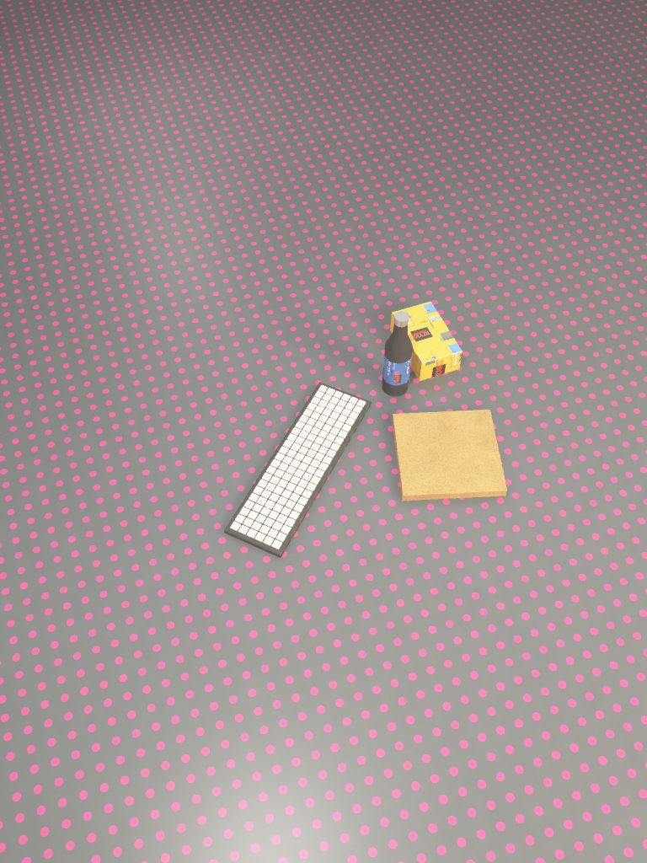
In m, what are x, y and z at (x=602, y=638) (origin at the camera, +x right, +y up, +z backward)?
(0.526, -0.390, -1.670)

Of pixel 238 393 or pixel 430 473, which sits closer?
pixel 430 473

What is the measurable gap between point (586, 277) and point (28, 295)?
140.3 cm

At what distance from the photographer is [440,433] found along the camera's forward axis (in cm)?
192.7

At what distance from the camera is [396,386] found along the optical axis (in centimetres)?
198.6

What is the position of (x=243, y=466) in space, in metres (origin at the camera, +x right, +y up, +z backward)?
(-0.171, -0.075, -1.904)

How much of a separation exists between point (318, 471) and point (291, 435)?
112 millimetres

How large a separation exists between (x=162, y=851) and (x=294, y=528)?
634 mm

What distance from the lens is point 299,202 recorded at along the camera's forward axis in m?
2.42

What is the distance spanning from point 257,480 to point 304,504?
117 millimetres

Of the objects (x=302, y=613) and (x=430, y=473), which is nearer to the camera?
(x=302, y=613)

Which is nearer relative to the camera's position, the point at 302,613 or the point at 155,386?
the point at 302,613

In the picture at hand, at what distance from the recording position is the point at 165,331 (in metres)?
2.14

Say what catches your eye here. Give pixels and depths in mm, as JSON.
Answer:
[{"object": "keyboard", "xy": [297, 470], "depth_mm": 1877}, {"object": "bottle", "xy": [398, 357], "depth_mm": 1907}]

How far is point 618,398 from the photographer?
201.1cm

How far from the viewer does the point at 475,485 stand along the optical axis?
1.85 m

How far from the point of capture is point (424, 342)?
2028 millimetres

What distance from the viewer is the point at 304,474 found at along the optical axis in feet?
6.14
